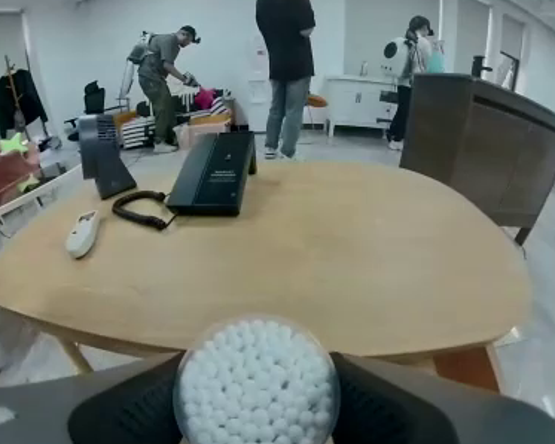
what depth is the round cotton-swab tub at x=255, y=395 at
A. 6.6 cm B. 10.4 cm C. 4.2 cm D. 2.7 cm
A
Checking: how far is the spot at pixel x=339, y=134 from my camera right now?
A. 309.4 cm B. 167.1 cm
A
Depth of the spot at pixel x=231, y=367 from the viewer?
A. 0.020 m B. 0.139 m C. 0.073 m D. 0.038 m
C
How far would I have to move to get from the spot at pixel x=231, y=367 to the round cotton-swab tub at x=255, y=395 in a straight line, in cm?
1.4 cm
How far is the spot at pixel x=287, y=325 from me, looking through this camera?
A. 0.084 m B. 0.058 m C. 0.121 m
A
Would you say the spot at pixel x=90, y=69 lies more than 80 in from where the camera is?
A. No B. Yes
B
